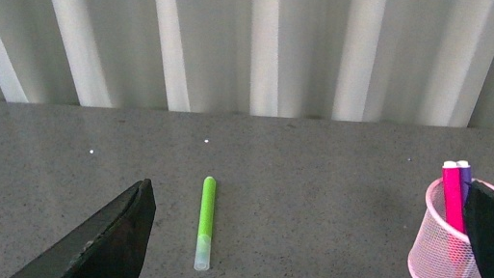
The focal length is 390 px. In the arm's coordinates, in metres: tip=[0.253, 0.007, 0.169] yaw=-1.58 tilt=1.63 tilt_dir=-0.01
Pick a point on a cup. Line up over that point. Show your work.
Cup: at (441, 258)
Going straight down, the gripper lands: below the image
Offset right in the image ~ 0.158 m
Offset up in the image ~ 0.179 m
Image right, in the arm's axes = (cos(yaw), sin(yaw)) = (cos(-1.58), sin(-1.58)) = (-0.009, -1.000)
Image up, in the arm's axes = (-sin(yaw), cos(yaw)) = (1.000, -0.009)
Move = offset right * image right + offset up * image up = 0.158 * (-0.009, -1.000) + 0.179 * (1.000, -0.009) = (0.178, -0.160) m
New position = tip + move = (0.253, 0.007) + (0.178, -0.160) = (0.431, -0.153) m
Distance to move = sqrt(0.178**2 + (-0.160)**2) = 0.239 m
Lined up to begin with (within 0.02 m)? 0.239 >= 0.02, so no
